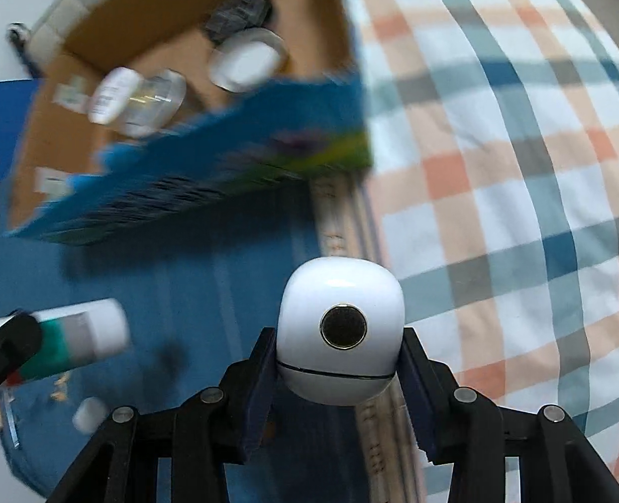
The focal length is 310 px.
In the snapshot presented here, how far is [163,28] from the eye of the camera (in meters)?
0.248

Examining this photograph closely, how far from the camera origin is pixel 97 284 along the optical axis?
244 mm

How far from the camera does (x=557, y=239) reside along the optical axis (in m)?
0.141

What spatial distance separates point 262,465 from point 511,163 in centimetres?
26.4

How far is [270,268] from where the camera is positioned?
0.194 metres

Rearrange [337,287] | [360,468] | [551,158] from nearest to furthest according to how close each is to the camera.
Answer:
[337,287] < [551,158] < [360,468]

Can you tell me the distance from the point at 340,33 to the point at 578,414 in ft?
1.063

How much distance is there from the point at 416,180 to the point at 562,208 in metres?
0.096

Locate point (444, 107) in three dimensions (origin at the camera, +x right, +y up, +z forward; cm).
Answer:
(8.4, 9.2, 16.8)

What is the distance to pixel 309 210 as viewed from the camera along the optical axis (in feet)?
0.625

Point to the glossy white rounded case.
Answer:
(342, 329)

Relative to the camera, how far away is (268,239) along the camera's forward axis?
0.196m

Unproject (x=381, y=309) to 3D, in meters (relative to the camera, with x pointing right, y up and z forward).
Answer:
(0.024, -0.019, 0.099)

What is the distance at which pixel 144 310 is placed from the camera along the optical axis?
223 millimetres

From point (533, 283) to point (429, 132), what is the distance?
111 millimetres

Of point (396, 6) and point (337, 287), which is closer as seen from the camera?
point (337, 287)

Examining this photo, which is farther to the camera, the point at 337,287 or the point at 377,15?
the point at 377,15

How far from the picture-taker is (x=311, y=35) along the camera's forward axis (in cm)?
19.9
